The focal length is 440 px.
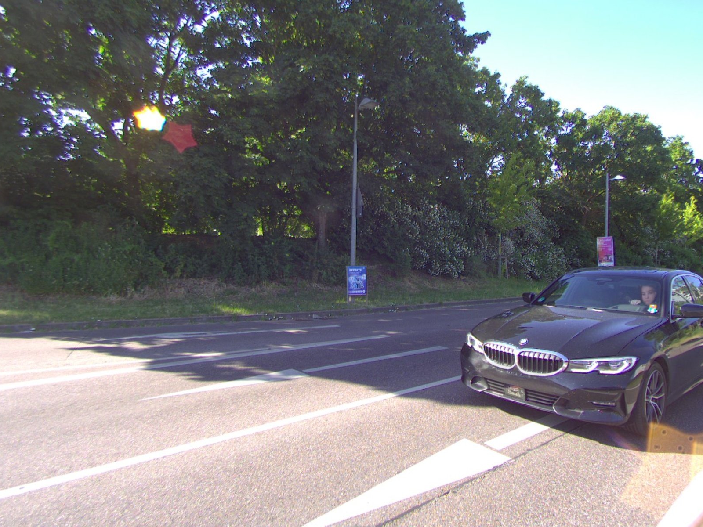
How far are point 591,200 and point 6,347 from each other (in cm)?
3320

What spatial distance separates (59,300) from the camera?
11292mm

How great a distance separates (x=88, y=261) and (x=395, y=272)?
11169 mm

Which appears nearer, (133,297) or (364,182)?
(133,297)

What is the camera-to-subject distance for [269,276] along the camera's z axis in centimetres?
1538

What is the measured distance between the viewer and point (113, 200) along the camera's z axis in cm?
1496

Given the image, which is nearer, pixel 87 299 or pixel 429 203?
pixel 87 299

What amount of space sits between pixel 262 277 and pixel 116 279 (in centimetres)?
437

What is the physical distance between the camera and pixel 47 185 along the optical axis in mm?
14616

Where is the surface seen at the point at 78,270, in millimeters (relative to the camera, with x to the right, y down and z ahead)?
(-7381, 188, 11988)

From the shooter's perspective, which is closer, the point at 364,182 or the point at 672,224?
the point at 364,182

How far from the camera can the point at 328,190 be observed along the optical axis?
16.0 m

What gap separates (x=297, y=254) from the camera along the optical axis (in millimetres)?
17038

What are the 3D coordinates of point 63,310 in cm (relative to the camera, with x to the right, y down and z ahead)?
(-679, 106, 1048)

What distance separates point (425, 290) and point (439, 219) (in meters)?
4.87

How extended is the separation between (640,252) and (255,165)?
37.3 m

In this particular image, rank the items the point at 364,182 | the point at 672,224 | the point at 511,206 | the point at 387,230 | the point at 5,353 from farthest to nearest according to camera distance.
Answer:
the point at 672,224, the point at 511,206, the point at 387,230, the point at 364,182, the point at 5,353

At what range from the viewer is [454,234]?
21927 mm

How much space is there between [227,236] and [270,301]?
7.55ft

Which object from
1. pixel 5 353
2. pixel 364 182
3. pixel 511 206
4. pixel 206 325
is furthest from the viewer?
pixel 511 206

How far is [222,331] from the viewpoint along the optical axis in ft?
30.0

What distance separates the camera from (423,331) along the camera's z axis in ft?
30.2

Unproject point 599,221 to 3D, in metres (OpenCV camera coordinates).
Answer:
(19.84, -3.21, 34.37)
